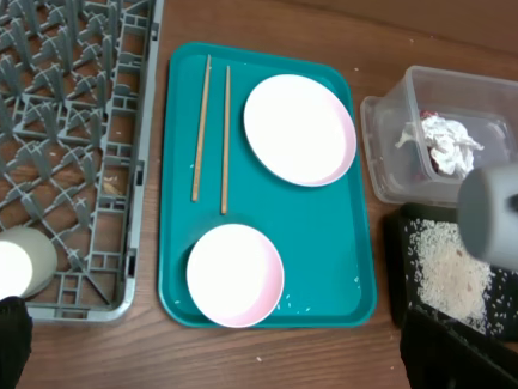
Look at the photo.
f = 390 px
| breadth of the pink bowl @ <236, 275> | 0.118 meters |
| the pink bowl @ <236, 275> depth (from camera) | 0.480 meters |
